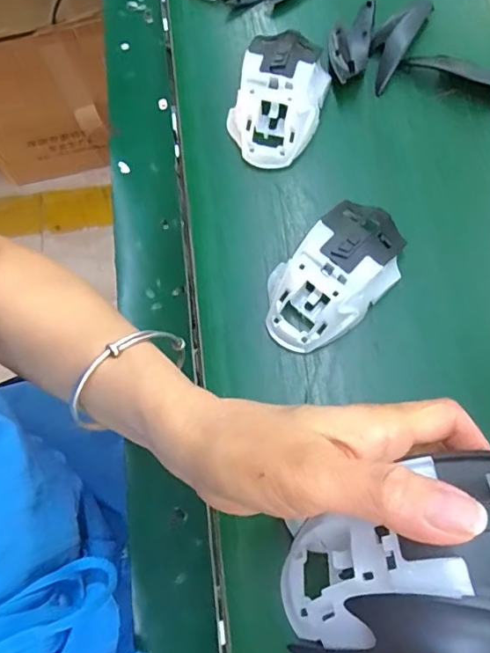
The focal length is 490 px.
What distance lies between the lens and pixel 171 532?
0.311 meters

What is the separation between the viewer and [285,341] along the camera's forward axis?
0.334 m

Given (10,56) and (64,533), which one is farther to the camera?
(10,56)

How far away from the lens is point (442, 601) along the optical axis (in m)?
0.160

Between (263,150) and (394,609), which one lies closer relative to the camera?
(394,609)

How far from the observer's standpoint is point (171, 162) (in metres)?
0.379

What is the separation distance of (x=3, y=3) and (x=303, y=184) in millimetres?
1071

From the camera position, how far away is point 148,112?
1.282 feet

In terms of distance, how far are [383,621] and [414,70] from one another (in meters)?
0.386

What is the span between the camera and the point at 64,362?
0.265 m

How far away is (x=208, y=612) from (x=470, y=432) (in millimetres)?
197

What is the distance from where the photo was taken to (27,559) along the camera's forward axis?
24.6 cm

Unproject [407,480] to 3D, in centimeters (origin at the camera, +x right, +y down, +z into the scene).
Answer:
(5.2, 4.9, 15.6)

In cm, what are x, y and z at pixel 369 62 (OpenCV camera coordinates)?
(10.2, -21.7, 39.5)

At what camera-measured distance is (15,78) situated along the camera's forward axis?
0.892m

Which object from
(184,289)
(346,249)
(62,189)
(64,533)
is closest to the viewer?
(64,533)

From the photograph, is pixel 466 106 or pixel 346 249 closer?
pixel 346 249

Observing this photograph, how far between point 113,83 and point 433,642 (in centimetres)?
41.7

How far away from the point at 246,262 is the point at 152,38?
0.212 meters

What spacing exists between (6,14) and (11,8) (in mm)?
21

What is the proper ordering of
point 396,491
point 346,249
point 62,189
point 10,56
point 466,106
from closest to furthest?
1. point 396,491
2. point 346,249
3. point 466,106
4. point 10,56
5. point 62,189

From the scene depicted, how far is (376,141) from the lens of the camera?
0.380 metres

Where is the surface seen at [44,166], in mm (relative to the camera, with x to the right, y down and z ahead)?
(-450, -362, 1141)
